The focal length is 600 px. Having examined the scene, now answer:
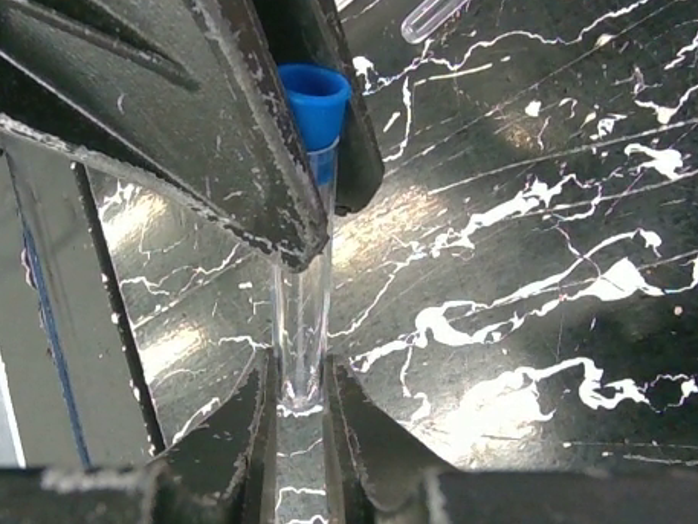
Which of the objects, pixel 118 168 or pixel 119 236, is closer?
pixel 118 168

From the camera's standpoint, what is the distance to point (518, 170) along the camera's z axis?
0.855 ft

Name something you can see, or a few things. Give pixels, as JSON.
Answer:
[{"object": "thin clear tube", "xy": [306, 283]}]

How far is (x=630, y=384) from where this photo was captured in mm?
233

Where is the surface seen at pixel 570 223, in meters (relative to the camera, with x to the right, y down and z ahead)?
(0.089, -0.015, 0.249)

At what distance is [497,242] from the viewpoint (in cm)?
26.2

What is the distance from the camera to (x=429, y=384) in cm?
26.9

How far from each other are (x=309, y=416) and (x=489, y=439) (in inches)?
3.51

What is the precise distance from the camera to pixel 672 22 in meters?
0.24

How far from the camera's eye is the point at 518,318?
0.25 m

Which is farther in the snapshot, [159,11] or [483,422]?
[483,422]

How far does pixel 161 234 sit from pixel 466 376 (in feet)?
0.65

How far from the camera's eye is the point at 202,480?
0.232 ft

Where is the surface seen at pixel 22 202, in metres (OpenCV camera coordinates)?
(-0.236, -0.043, 0.418)

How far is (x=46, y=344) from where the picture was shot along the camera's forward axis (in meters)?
0.39

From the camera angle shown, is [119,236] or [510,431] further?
[119,236]

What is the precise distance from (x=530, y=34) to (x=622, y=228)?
0.09 meters

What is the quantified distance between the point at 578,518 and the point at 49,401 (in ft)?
1.38
